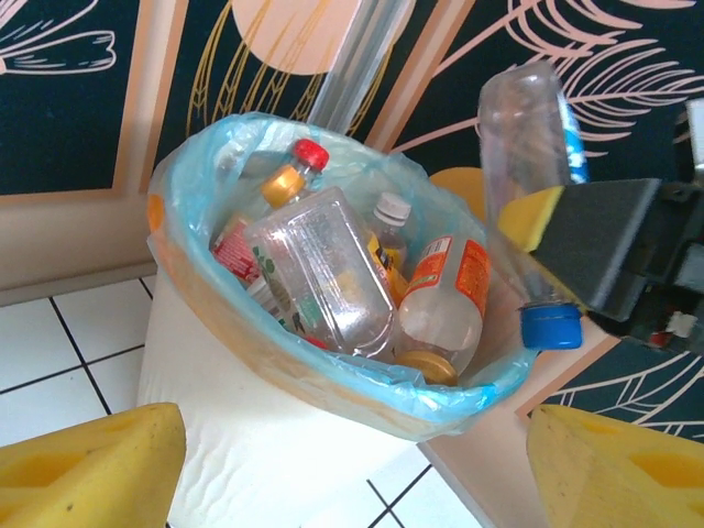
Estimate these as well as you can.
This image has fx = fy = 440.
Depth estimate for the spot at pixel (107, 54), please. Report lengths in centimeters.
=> 38.4 cm
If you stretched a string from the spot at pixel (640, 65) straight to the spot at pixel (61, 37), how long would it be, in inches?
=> 19.9 in
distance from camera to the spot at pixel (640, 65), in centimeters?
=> 39.4 cm
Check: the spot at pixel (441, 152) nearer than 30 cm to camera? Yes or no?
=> no
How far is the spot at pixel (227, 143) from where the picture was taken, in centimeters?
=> 30.1 cm
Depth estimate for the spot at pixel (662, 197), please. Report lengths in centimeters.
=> 18.0 cm
